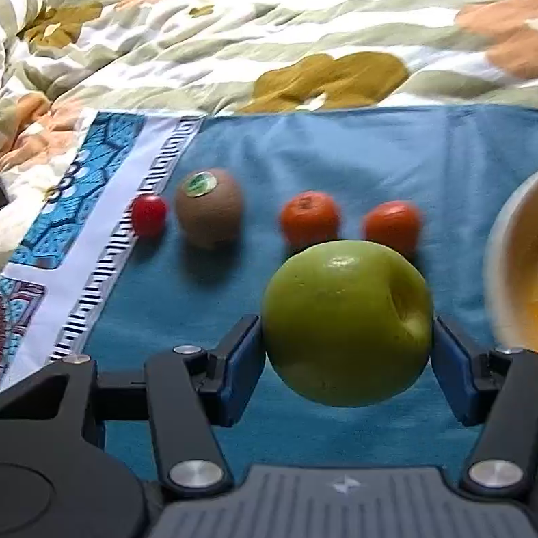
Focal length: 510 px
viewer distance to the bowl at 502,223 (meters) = 0.27
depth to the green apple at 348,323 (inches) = 5
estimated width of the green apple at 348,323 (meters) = 0.04
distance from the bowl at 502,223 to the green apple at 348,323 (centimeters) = 17
